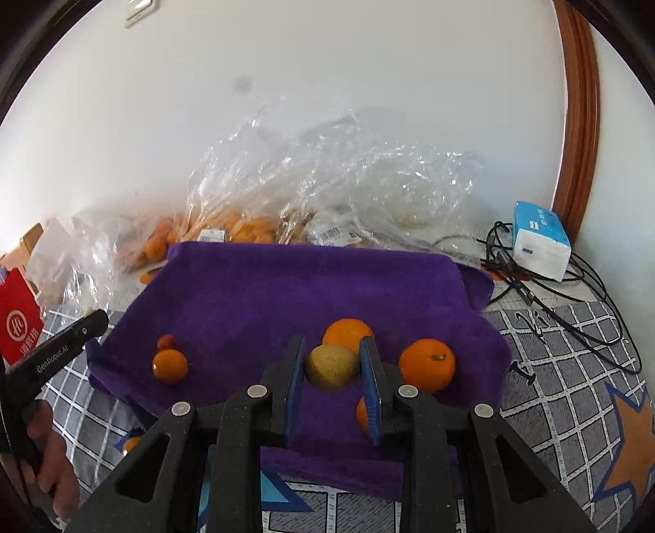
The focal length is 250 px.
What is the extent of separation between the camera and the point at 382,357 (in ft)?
0.65

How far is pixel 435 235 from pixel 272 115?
29.8 centimetres

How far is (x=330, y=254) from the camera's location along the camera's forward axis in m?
0.27

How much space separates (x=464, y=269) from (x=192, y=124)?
0.46 metres

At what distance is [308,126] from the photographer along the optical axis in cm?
32.5

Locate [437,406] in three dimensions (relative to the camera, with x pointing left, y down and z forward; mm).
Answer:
(-33, 39, 67)

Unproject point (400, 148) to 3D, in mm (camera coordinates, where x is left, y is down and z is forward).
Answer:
(-85, -162, 276)

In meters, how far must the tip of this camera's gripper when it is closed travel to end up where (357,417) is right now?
0.06

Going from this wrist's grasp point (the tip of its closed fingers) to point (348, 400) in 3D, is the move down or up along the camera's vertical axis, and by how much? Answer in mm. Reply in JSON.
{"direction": "down", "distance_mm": 51}

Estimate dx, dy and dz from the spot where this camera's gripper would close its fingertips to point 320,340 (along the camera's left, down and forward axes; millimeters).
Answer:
(12, 16, 85)

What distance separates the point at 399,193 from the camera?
1.035ft

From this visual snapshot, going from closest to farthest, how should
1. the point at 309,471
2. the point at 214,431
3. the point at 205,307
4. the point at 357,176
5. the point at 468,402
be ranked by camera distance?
the point at 214,431, the point at 309,471, the point at 468,402, the point at 205,307, the point at 357,176

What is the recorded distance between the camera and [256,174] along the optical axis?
0.33 metres

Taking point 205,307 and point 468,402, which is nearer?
point 468,402

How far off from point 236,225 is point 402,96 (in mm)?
309

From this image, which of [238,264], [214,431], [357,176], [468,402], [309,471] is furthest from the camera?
[357,176]

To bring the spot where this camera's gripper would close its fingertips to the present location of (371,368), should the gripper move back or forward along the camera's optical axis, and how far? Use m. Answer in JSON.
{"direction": "back", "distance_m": 0.038}

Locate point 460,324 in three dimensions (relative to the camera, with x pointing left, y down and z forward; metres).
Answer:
(-0.102, 0.036, 0.181)

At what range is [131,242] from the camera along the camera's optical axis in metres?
0.29

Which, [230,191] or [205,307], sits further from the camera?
[230,191]

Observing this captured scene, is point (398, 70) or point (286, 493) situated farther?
point (398, 70)

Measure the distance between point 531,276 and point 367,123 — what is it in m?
0.32

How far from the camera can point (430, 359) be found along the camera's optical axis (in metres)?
0.15

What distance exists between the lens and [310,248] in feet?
0.89

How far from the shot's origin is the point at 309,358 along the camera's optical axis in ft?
0.35

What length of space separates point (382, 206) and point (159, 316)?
1.004 feet

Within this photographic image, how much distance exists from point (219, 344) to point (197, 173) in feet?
0.89
